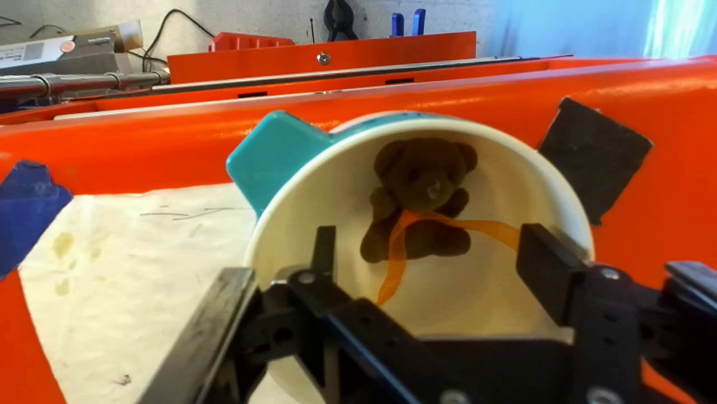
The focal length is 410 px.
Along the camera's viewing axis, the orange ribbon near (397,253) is 17.5cm out.
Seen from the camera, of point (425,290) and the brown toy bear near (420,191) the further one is point (425,290).
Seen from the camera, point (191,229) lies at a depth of 19.5cm.
